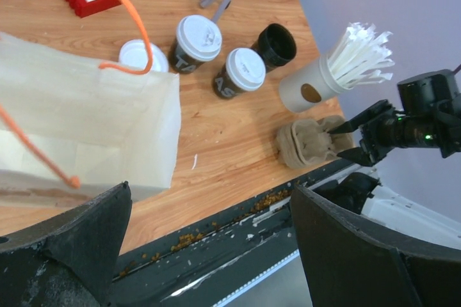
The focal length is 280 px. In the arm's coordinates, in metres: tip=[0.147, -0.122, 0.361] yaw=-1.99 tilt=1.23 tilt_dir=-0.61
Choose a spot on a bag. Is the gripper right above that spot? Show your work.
Bag: pixel (95, 115)
Spot straight below the gripper: (106, 220)
Gap right in the image ≈ -0.048 m
Gap up in the image ≈ 0.117 m
Image right, in the arm's axes = (cos(yaw), sin(yaw)) = (cos(-1.99), sin(-1.99)) = (-0.407, -0.913)
Image up, in the arm's axes = (-sin(yaw), cos(yaw)) = (0.913, -0.407)
Move = gap right × image right + gap up × image up = -0.048 × (-0.407, -0.913) + 0.117 × (0.913, -0.407) = (0.126, -0.004) m
New position = tip + move = (0.147, -0.122) + (0.126, -0.004) = (0.273, -0.126) m
Distance to move = √(0.126² + (-0.004)²) = 0.126 m
Lined up (within 0.02 m)? 0.126 ≥ 0.02, so no
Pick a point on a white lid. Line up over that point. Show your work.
White lid: pixel (199, 38)
Spot straight below the gripper: (106, 220)
Gap right in the image ≈ 0.108 m
Gap up in the image ≈ 0.324 m
Image right, in the arm's axes = (cos(yaw), sin(yaw)) = (cos(-1.99), sin(-1.99)) = (-0.407, -0.913)
Image up, in the arm's axes = (-sin(yaw), cos(yaw)) = (0.913, -0.407)
Move = gap right × image right + gap up × image up = 0.108 × (-0.407, -0.913) + 0.324 × (0.913, -0.407) = (0.252, -0.230) m
New position = tip + move = (0.147, -0.122) + (0.252, -0.230) = (0.399, -0.352) m
Distance to move = √(0.252² + (-0.230)²) = 0.341 m
Lined up before moving (within 0.02 m)? 0.341 ≥ 0.02, so no
